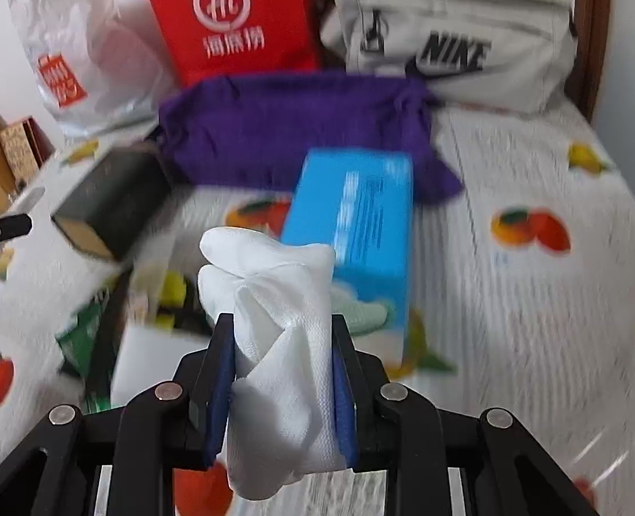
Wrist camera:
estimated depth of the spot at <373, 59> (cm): 41
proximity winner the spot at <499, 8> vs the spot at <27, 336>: spot at <27, 336>
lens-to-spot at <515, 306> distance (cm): 24
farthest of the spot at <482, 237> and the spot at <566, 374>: spot at <482, 237>
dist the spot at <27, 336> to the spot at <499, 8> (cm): 66
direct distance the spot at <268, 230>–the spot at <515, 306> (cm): 22
